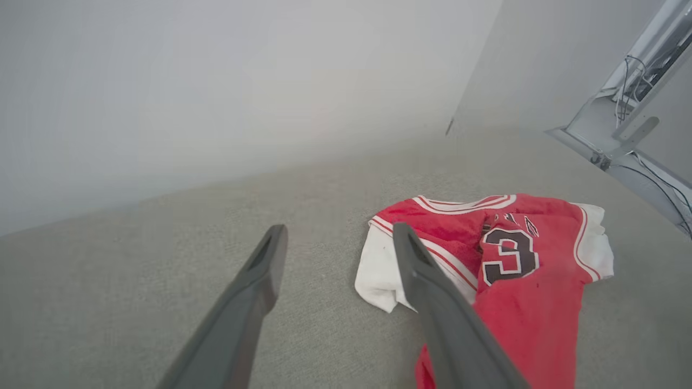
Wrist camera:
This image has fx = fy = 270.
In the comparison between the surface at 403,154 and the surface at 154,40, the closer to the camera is the surface at 154,40.
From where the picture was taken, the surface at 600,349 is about 10.5 inches away.
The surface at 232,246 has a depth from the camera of 11.8 inches.
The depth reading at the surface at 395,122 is 24.4 inches.
